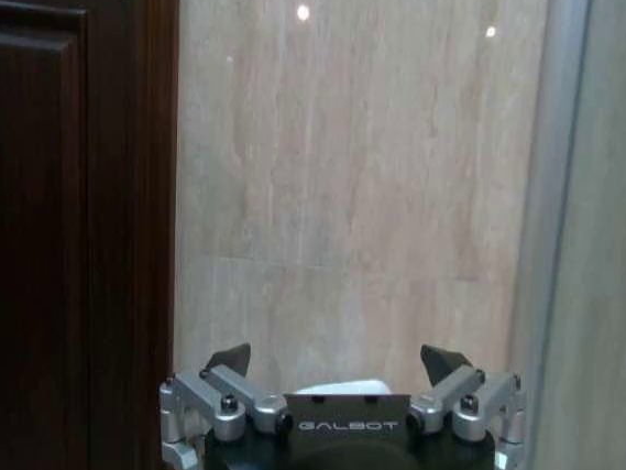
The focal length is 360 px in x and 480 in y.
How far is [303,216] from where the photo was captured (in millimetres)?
514

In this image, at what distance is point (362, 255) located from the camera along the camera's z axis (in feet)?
1.698

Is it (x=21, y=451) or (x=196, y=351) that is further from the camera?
(x=21, y=451)

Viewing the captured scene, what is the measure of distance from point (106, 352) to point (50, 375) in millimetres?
115

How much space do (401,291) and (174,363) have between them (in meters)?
0.343

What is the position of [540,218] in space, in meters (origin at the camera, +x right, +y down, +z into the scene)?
(0.307, -0.017, 0.470)

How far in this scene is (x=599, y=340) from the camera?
519 mm

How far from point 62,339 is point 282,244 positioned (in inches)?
17.79

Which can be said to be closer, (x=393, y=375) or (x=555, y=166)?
(x=555, y=166)

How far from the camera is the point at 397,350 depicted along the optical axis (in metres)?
0.529

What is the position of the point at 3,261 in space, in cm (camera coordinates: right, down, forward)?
(-53.9, 3.5, 62.5)

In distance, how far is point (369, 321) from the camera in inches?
20.74

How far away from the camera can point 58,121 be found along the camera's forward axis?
1.957ft

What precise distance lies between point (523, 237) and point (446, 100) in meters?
0.182

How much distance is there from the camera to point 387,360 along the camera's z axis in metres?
0.531

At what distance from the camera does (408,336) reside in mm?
526

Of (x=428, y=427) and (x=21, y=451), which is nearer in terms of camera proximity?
(x=428, y=427)
